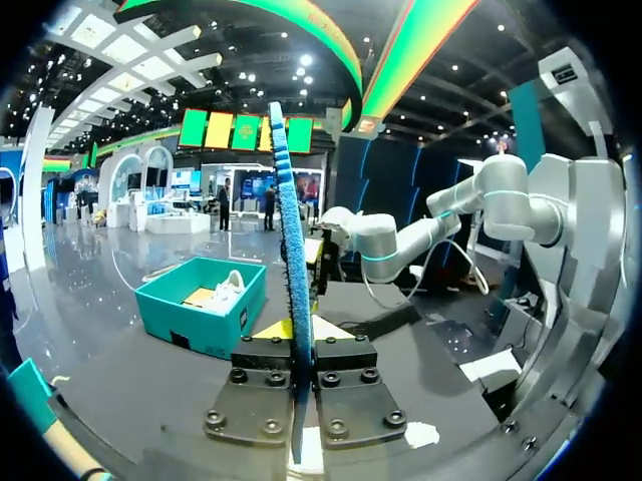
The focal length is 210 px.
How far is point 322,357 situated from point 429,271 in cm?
318.0

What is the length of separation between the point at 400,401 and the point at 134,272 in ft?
11.14

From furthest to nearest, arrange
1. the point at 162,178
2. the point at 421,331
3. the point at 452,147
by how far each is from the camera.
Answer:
1. the point at 452,147
2. the point at 162,178
3. the point at 421,331

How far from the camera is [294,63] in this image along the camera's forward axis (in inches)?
162.99

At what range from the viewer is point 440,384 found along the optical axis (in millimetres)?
354

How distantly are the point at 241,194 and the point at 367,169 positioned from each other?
5.66 meters

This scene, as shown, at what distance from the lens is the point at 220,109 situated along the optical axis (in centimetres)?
625.4

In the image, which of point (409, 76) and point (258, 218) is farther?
point (258, 218)

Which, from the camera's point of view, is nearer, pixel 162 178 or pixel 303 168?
pixel 162 178

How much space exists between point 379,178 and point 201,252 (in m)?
3.36

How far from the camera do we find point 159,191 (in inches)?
191.17

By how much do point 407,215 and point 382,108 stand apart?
4.60m

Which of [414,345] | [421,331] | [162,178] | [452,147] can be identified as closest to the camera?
[414,345]

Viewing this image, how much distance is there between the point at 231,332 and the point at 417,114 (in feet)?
24.98

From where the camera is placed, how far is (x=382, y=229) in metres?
0.48

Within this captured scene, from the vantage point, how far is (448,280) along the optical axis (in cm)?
280.4

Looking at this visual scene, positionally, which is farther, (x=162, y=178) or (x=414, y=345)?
(x=162, y=178)

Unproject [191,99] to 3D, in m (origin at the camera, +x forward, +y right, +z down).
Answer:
(5.362, -4.276, -4.898)

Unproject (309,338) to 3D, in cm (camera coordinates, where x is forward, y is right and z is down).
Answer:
(8.8, -0.1, 4.5)

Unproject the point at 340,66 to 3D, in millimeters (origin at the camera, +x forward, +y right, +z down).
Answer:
(3547, 622, -3836)

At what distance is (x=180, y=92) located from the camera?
190.83 inches

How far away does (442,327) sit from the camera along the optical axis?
182.6cm

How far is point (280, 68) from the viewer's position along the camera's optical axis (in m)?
4.40
